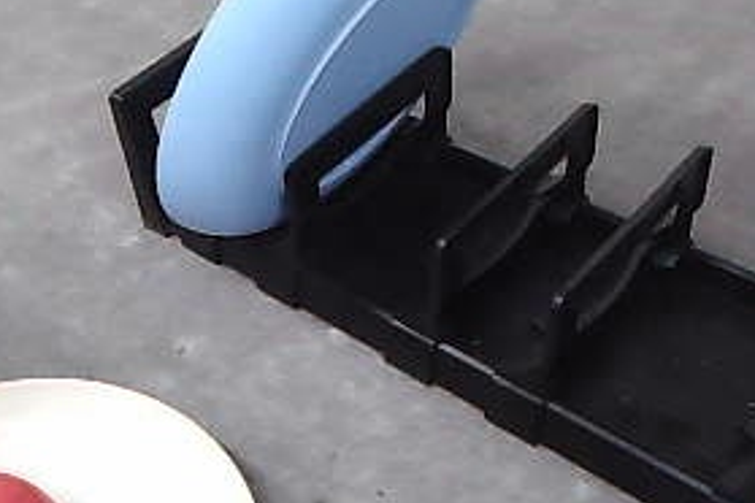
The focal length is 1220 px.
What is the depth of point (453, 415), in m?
0.492
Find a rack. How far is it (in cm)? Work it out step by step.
Location: (626, 350)
Opposite edges: (545, 443), (711, 155)
Size in pixels = sqrt((711 - 545)^2 + (443 - 155)^2) = 332 px
True size ≈ 13.3 cm
Distance from the camera = focal length * true size / size in pixels = 1220 * 13.3 / 332 = 48.9 cm
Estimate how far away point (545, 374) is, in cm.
45.4
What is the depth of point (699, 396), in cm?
47.6
